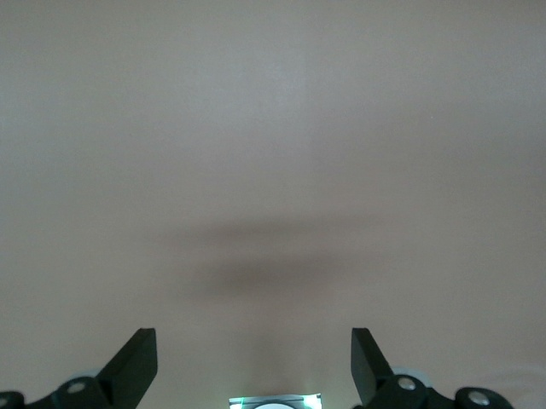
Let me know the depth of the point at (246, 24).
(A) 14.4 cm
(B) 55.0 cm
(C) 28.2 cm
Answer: (B)
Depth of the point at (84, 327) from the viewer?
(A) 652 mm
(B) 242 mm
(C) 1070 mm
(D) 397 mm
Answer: (A)
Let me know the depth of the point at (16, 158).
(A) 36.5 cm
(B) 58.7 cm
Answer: (B)
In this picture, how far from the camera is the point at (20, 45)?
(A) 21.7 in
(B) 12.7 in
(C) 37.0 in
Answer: (A)
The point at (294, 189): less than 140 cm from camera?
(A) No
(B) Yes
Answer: (B)
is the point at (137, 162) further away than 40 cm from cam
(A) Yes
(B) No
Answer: (A)
